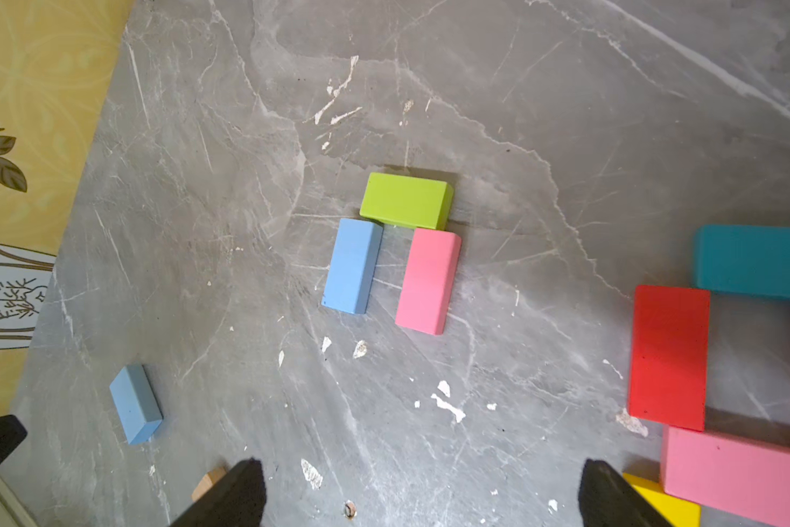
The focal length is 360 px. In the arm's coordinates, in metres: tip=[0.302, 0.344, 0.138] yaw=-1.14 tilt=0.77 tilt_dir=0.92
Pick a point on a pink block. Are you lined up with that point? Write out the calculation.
Pink block: pixel (760, 480)
Going straight down, the gripper lands at: (507, 411)
Error right in the picture ~ 0.105 m
Error up in the picture ~ -0.018 m
Picture right, in the arm's axes = (cos(yaw), sin(yaw)) = (cos(-1.14), sin(-1.14)) = (0.418, -0.909)
Picture up, in the arm's axes = (-sin(yaw), cos(yaw)) = (0.909, 0.418)
Move = error right * picture right + error up * picture up = 0.105 * (0.418, -0.909) + (-0.018) * (0.909, 0.418) = (0.028, -0.103) m
Target = tip + move = (0.302, 0.344) + (0.028, -0.103) = (0.330, 0.241) m
Length of the move = sqrt(0.028**2 + (-0.103)**2) = 0.107 m
Lined up (within 0.02 m)? 0.107 >= 0.02, so no
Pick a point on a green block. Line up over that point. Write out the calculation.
Green block: pixel (408, 202)
Going straight down, the gripper lands at: (507, 411)
Error right in the picture ~ -0.055 m
Error up in the picture ~ 0.119 m
Picture right, in the arm's axes = (cos(yaw), sin(yaw)) = (cos(-1.14), sin(-1.14)) = (0.418, -0.909)
Picture up, in the arm's axes = (-sin(yaw), cos(yaw)) = (0.909, 0.418)
Move = error right * picture right + error up * picture up = -0.055 * (0.418, -0.909) + 0.119 * (0.909, 0.418) = (0.085, 0.100) m
Target = tip + move = (0.302, 0.344) + (0.085, 0.100) = (0.387, 0.444) m
Length of the move = sqrt(0.085**2 + 0.100**2) = 0.131 m
Lined up before the move (within 0.02 m)? 0.131 >= 0.02, so no
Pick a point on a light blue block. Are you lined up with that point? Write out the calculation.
Light blue block: pixel (139, 411)
Going straight down, the gripper lands at: (507, 411)
Error right in the picture ~ -0.304 m
Error up in the picture ~ -0.020 m
Picture right, in the arm's axes = (cos(yaw), sin(yaw)) = (cos(-1.14), sin(-1.14)) = (0.418, -0.909)
Picture up, in the arm's axes = (-sin(yaw), cos(yaw)) = (0.909, 0.418)
Move = error right * picture right + error up * picture up = -0.304 * (0.418, -0.909) + (-0.020) * (0.909, 0.418) = (-0.145, 0.268) m
Target = tip + move = (0.302, 0.344) + (-0.145, 0.268) = (0.157, 0.612) m
Length of the move = sqrt((-0.145)**2 + 0.268**2) = 0.305 m
Lined up (within 0.02 m)? 0.305 >= 0.02, so no
